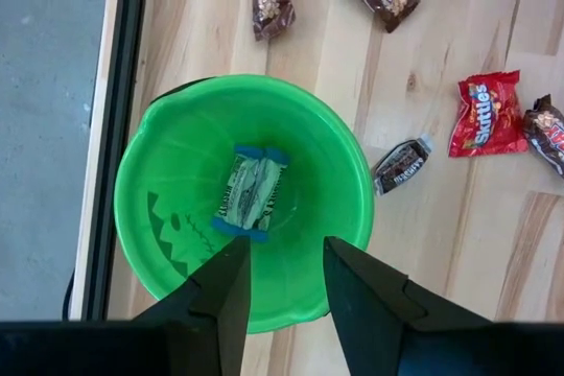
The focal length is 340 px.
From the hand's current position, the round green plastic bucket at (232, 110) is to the left.
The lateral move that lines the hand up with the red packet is 207mm right.
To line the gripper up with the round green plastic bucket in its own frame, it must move 26mm up.
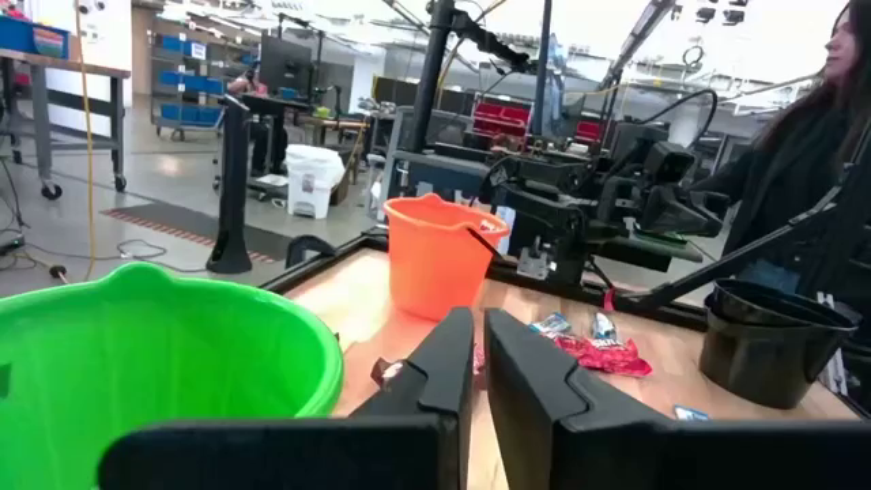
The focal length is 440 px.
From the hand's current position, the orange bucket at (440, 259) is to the left.
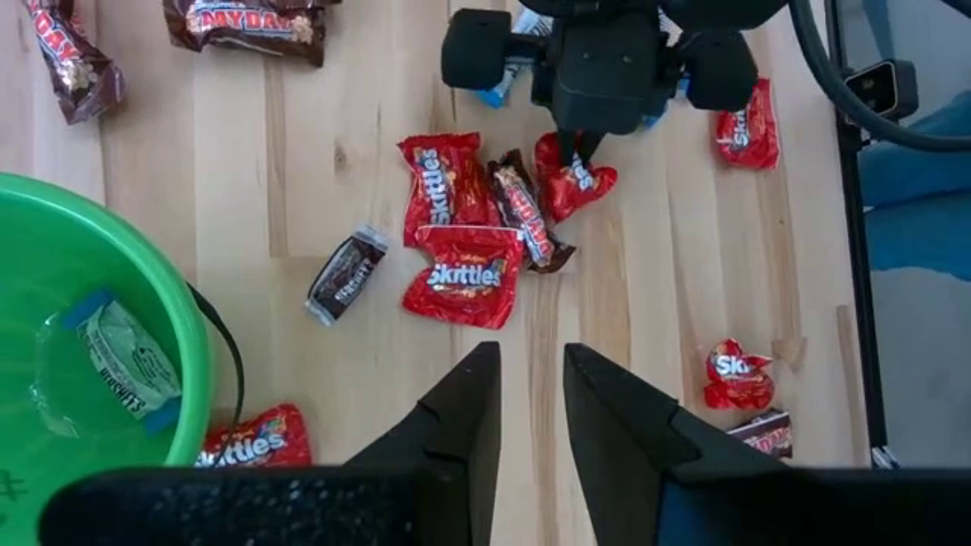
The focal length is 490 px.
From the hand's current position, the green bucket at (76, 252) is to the left.
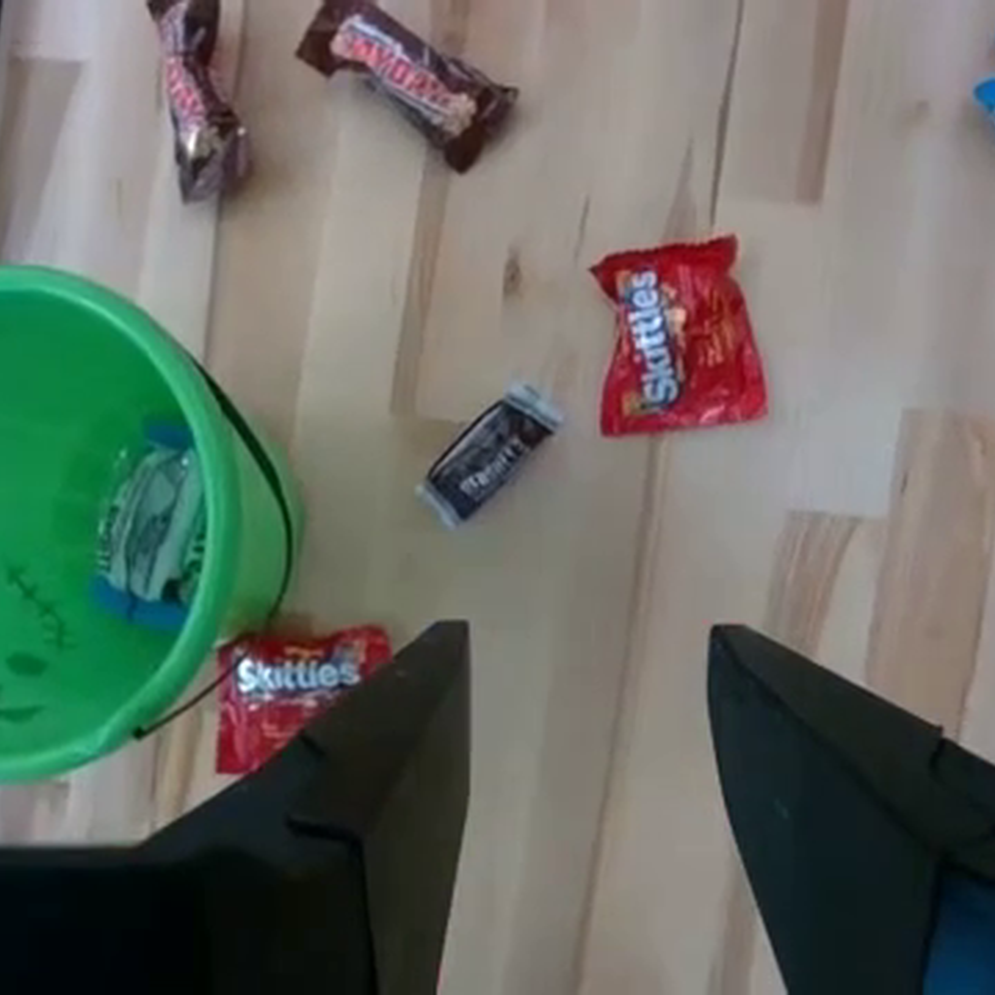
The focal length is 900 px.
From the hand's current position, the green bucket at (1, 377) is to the left.
